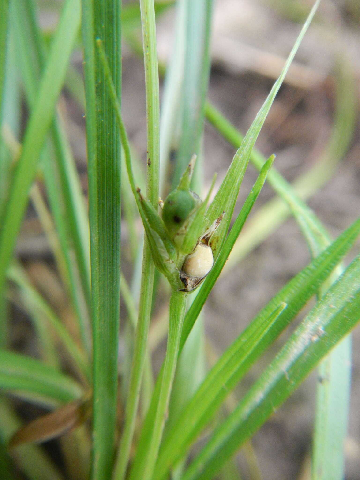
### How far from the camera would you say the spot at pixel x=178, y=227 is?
1.3 inches

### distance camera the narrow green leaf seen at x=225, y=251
1.5 inches

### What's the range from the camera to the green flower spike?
1.3 inches

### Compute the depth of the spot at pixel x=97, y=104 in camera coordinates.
1.4 inches

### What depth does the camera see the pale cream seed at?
1.4 inches

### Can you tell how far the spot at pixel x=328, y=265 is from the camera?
1.8 inches

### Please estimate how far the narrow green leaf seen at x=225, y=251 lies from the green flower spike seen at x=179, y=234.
0.3 inches

